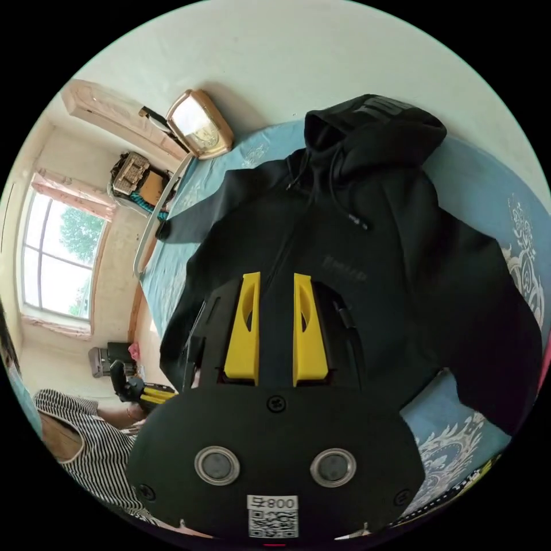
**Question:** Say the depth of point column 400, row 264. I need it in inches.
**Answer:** 7.3 in.

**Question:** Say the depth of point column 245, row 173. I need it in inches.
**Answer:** 14.2 in.

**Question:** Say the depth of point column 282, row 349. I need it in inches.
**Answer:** 10.0 in.

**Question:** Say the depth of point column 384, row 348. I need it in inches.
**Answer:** 7.0 in.

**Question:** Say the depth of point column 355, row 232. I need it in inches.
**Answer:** 8.8 in.

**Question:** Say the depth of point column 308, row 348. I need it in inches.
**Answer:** 2.7 in.

